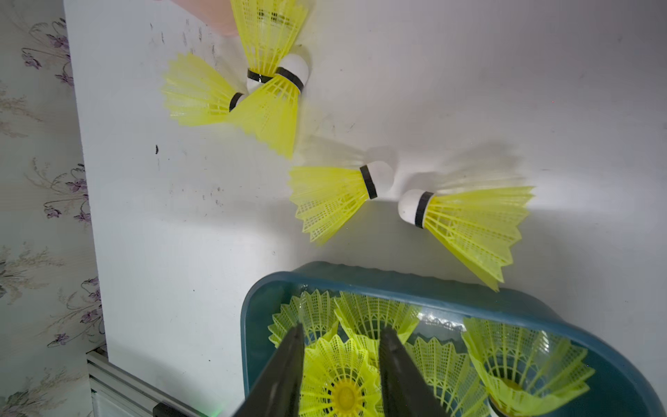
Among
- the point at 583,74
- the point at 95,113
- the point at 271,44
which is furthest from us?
the point at 95,113

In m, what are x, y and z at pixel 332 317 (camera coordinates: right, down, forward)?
(-0.001, 0.089, 0.203)

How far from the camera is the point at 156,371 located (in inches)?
14.27

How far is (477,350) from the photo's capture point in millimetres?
161

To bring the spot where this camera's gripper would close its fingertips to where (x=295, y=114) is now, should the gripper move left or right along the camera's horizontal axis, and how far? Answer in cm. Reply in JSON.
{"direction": "left", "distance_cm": 3.4}

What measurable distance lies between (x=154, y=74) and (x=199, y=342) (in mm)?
326

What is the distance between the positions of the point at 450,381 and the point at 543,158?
17.2 cm

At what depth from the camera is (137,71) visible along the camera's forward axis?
29.9cm

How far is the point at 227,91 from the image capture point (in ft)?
0.724

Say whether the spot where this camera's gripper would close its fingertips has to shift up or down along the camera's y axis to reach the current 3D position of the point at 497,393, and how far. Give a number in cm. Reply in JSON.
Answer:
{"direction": "down", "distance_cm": 5.8}

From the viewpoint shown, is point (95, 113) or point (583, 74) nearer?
point (583, 74)

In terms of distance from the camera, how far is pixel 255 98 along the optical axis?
0.595 ft

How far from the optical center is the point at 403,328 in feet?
0.609

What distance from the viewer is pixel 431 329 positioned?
197mm

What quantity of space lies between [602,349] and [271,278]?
0.182 metres

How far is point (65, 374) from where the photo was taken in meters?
0.426

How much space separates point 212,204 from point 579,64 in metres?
0.329

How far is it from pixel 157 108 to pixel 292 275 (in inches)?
11.02

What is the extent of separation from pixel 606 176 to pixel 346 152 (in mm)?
171

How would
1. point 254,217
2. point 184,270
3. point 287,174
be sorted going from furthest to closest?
point 184,270, point 254,217, point 287,174

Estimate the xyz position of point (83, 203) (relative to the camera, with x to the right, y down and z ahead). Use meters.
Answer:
(-0.458, -0.006, 0.427)

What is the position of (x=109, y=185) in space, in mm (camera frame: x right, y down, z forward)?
(-336, -31, 350)

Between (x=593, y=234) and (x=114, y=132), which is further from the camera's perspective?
(x=114, y=132)

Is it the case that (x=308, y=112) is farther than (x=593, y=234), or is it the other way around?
(x=308, y=112)

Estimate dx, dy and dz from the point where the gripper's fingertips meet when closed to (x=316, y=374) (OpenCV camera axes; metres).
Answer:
(-0.014, 0.068, 0.083)

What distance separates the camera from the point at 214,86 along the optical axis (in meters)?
0.215

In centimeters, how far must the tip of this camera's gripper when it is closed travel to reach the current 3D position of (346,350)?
9.7
